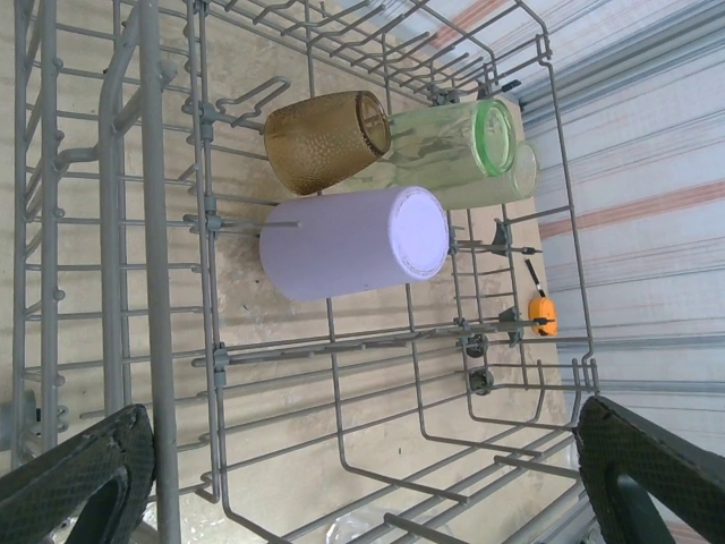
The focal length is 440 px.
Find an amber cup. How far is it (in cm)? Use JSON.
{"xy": [321, 138], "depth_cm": 32.2}
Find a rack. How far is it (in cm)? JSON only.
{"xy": [428, 84], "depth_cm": 54.4}
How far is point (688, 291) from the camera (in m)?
0.693
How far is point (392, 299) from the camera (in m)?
0.500
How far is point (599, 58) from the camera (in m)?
0.760
